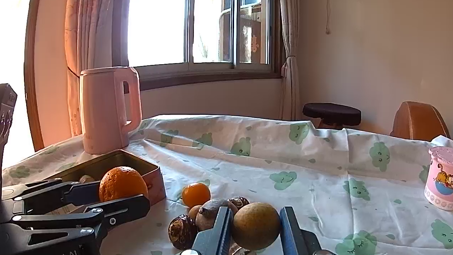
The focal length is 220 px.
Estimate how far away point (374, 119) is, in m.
2.123
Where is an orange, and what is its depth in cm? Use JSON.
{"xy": [120, 182], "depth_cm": 14.7}
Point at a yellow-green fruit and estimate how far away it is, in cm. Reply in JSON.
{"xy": [256, 225], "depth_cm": 10.4}
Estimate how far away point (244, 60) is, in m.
1.967
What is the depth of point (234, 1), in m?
1.626
